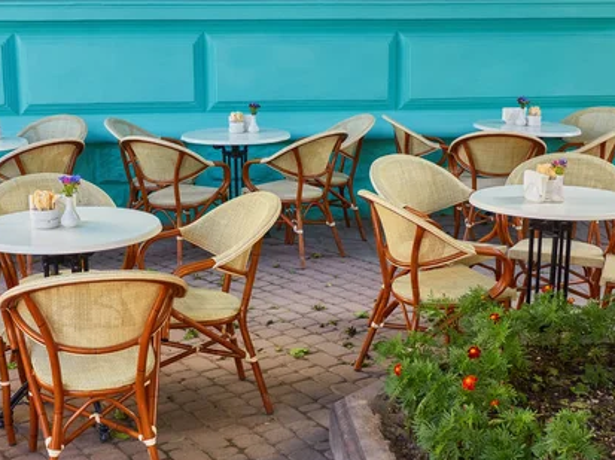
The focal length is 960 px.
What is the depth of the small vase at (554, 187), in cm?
409.4
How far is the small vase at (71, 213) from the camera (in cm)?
379.1
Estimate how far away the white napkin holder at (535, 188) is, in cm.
410.4
